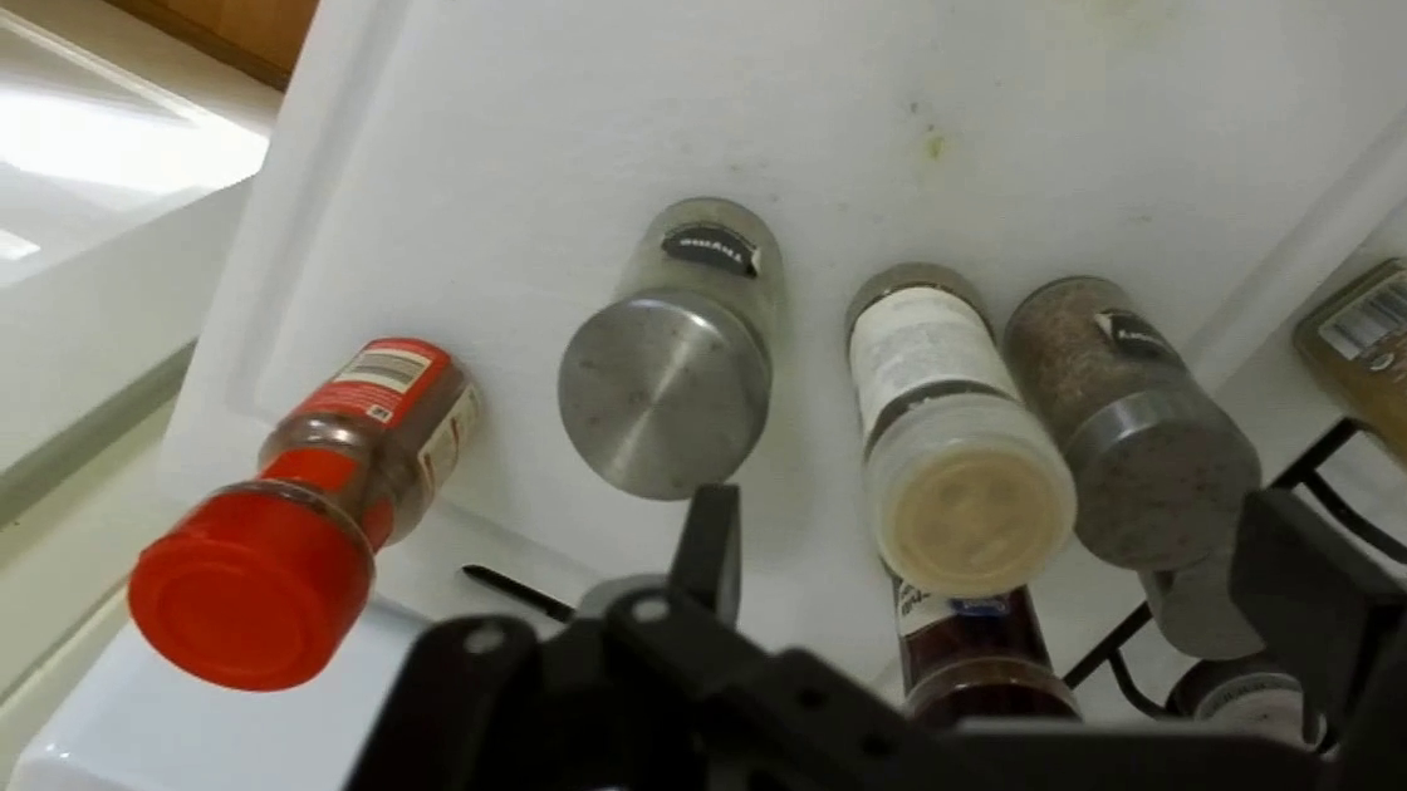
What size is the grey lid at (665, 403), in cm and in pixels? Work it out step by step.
Actual span ≈ 4.4 cm
Opposite edges: (665, 290), (665, 499)
Apparent span = 499 - 290 = 209 px
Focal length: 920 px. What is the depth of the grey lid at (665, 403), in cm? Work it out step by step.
Depth = focal length * actual span / apparent span = 920 * 4.4 / 209 = 19.4 cm
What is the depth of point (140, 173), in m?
0.87
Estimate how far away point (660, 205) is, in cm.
26.9
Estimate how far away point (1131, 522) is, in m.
0.22
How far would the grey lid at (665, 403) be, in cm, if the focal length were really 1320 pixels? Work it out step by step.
Depth = focal length * actual span / apparent span = 1320 * 4.4 / 209 = 27.8 cm
